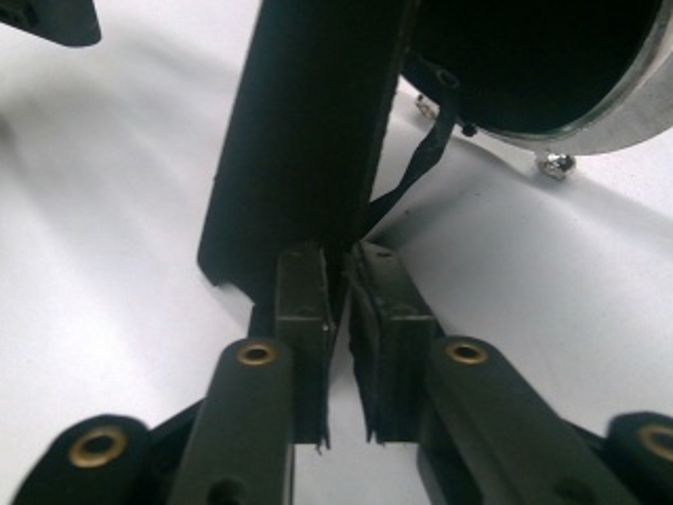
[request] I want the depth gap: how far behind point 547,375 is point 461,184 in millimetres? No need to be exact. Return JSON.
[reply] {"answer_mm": 45}
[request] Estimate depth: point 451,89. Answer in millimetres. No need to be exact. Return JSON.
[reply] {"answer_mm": 153}
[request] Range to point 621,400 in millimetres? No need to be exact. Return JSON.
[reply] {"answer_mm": 126}
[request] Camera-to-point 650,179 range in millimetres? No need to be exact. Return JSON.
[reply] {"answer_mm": 166}
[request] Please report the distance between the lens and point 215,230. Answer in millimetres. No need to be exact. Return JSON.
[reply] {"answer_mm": 147}
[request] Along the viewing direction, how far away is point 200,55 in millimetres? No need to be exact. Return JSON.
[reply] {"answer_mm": 261}
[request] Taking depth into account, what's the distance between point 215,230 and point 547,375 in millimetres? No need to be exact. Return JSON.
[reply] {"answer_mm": 107}
